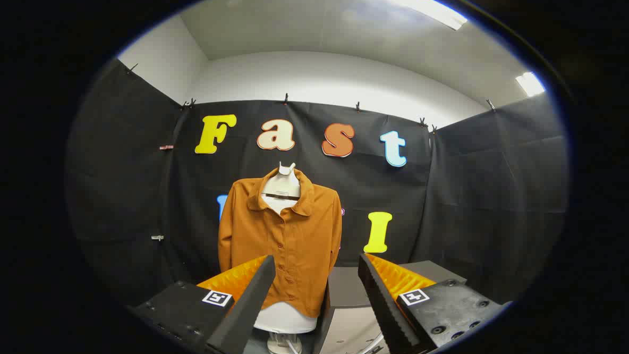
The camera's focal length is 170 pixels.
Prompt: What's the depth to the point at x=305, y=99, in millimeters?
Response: 1135 millimeters

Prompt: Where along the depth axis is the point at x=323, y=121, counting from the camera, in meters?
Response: 1.073 meters

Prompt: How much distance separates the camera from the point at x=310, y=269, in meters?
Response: 0.512 meters

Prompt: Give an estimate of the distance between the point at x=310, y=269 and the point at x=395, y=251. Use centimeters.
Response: 74.1 centimeters

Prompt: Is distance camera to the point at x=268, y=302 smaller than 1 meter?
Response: yes

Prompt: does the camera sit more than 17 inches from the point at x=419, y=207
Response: yes

